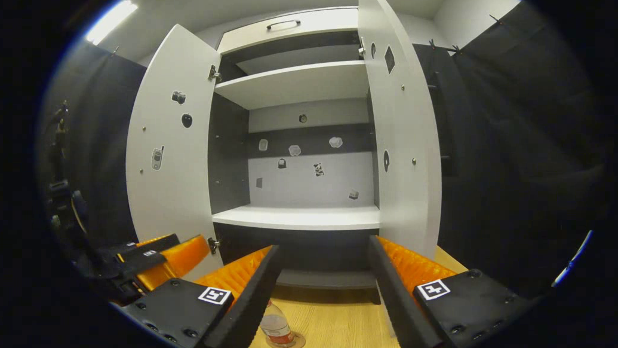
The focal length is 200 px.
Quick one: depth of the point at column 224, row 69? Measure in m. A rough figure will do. 0.52
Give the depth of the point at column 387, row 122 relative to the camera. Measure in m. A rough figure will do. 0.31
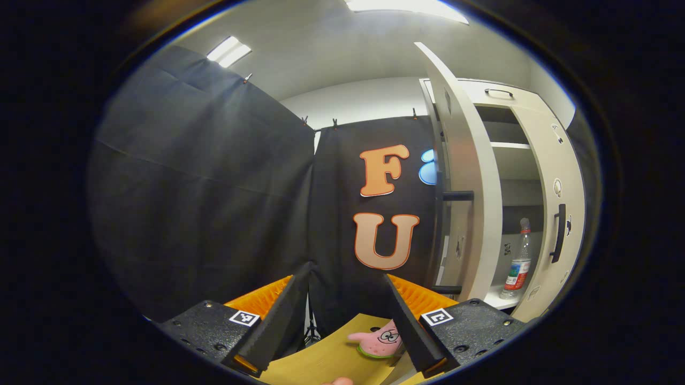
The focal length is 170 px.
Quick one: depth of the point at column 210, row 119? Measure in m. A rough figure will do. 0.42
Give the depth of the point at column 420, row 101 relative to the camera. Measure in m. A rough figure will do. 1.23
